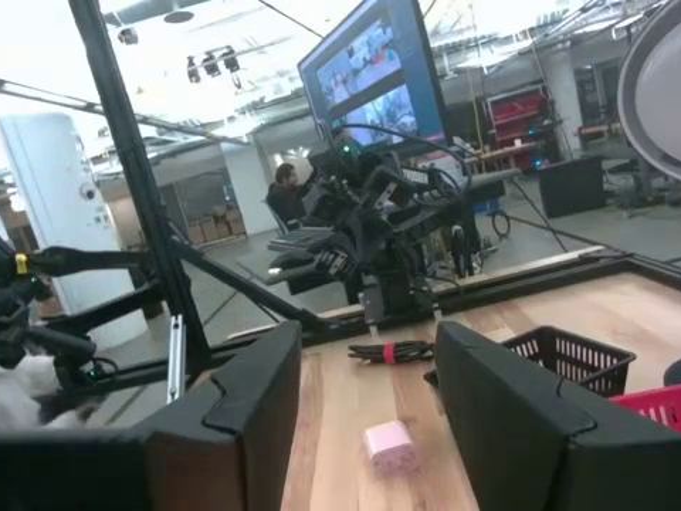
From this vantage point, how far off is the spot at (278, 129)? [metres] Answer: Roughly 4.612 m.
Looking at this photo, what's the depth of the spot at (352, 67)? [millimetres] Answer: 1323 mm, roughly.
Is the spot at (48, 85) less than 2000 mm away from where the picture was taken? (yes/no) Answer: no
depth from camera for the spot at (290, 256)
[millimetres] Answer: Approximately 1203 mm.
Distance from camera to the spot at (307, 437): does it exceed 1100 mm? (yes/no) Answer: no
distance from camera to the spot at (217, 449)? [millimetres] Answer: 50 mm, roughly.
